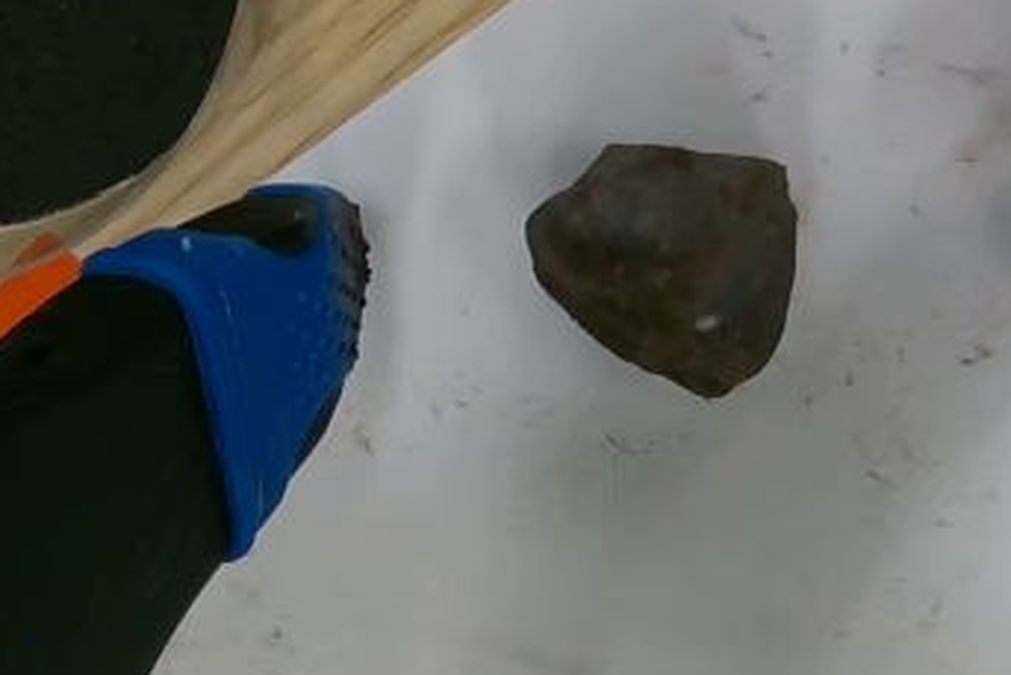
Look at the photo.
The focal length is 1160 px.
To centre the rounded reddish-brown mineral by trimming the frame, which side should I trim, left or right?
Left

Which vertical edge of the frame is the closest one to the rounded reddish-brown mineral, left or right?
Right

